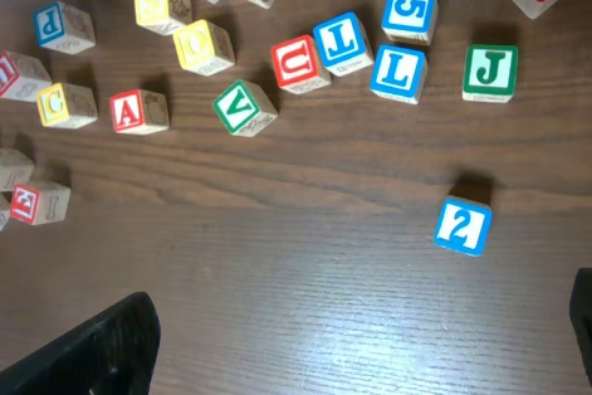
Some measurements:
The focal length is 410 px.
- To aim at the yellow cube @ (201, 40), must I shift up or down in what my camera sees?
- up
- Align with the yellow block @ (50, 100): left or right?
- left
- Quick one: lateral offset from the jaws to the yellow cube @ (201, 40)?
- left by 4.3 in
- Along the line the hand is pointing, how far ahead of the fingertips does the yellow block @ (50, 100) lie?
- 10.1 in
